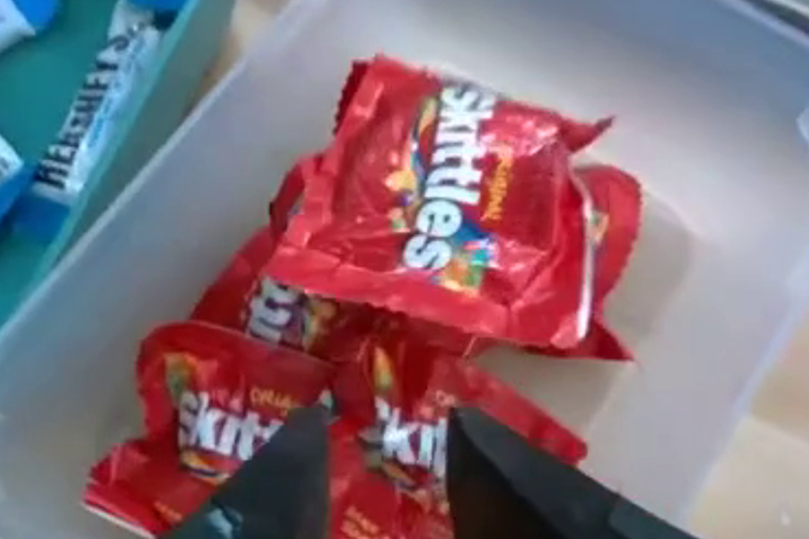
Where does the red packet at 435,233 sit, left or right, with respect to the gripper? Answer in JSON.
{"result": "right"}
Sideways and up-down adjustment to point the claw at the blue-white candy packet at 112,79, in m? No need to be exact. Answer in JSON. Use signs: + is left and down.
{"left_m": 0.08, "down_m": -0.05}
